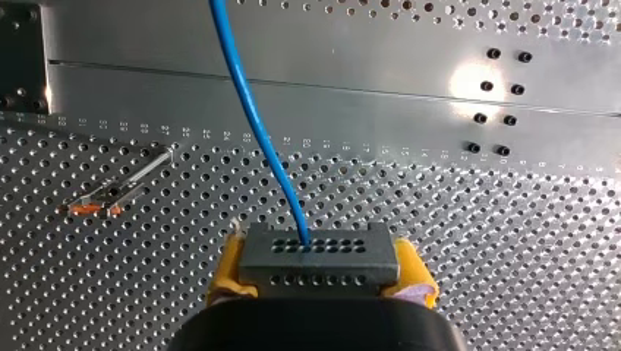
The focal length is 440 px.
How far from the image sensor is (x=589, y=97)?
16.89 inches

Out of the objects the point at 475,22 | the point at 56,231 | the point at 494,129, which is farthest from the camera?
the point at 56,231

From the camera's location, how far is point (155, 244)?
47.3 centimetres

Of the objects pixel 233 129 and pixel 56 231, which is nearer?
pixel 233 129

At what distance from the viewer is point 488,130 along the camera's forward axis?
43.8 centimetres

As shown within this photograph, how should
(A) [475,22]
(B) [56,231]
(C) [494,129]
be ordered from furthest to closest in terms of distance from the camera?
(B) [56,231], (C) [494,129], (A) [475,22]

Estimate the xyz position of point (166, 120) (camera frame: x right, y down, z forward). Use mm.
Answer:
(-143, -66, 433)

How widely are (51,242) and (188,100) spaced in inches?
8.49

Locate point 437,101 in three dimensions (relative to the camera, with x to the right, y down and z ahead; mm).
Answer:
(121, -84, 429)

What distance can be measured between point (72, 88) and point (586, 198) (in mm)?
527

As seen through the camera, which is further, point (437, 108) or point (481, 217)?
point (481, 217)

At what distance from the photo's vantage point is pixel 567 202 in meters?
0.463

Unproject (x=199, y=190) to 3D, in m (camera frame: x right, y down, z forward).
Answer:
(-0.116, 0.003, 0.455)

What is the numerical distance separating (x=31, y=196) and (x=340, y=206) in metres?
0.319

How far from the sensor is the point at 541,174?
45.3 centimetres

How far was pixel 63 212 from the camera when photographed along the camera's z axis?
461 millimetres

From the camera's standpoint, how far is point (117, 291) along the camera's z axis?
489 millimetres

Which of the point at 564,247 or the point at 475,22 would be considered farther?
the point at 564,247

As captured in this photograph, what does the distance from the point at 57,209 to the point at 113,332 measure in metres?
0.154

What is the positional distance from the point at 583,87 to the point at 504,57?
0.085m

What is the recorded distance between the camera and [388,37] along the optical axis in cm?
41.1

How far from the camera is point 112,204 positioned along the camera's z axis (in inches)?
11.66

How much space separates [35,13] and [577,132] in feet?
1.720
